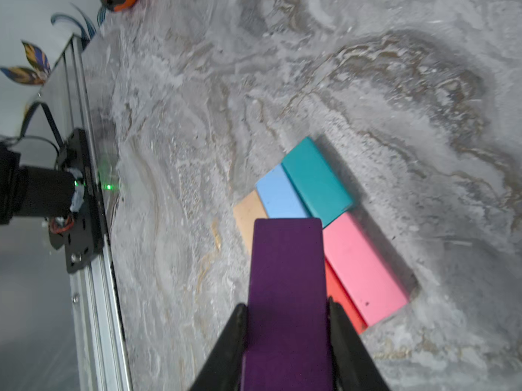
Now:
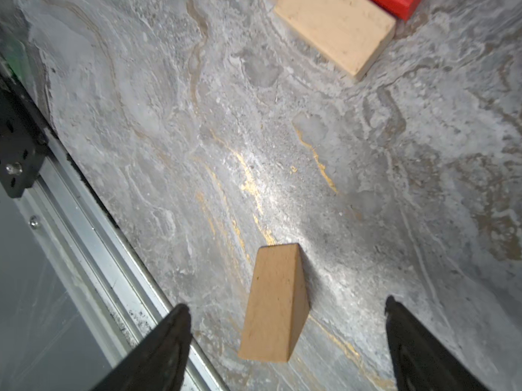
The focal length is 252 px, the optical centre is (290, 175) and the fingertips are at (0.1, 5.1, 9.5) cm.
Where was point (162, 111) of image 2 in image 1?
[176, 281]
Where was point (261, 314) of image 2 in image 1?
out of view
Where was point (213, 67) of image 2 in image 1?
[215, 276]
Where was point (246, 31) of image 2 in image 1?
[241, 268]
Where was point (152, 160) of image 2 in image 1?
[160, 310]
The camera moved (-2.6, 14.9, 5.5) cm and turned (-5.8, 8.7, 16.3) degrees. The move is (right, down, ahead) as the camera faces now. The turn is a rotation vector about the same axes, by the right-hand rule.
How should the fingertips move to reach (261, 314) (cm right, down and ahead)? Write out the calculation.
In image 1: out of view, so can't triangulate
Estimated depth ≈ 13.2 cm
Right of the camera ≈ -1.5 cm
Down from the camera ≈ 6.8 cm
Offset = (right, down, depth) - fingertips = (-1.5, 6.8, 13.2) - (0.1, 5.1, 9.5) = (-1.6, 1.7, 3.7) cm
Between the fingers? no
